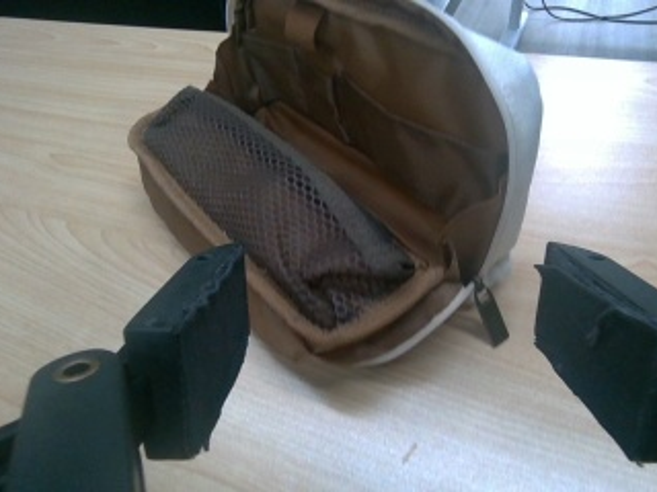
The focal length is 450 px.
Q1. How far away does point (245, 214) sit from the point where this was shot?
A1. about 20.1 centimeters

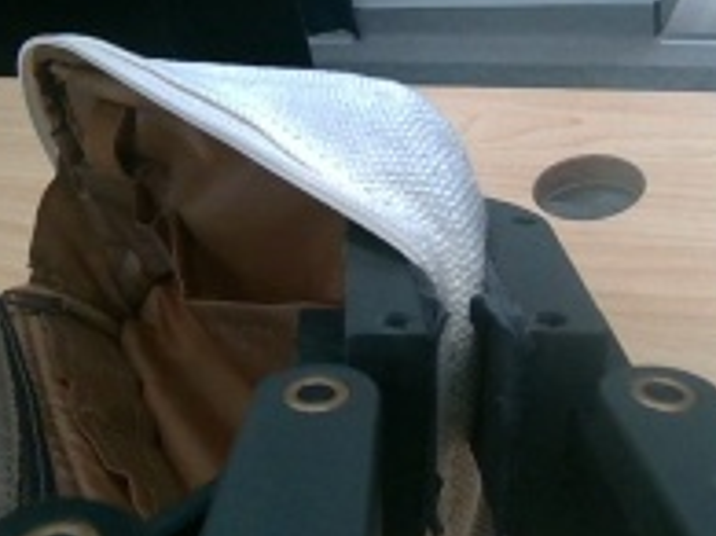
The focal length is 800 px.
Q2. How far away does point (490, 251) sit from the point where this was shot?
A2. about 9.2 centimeters

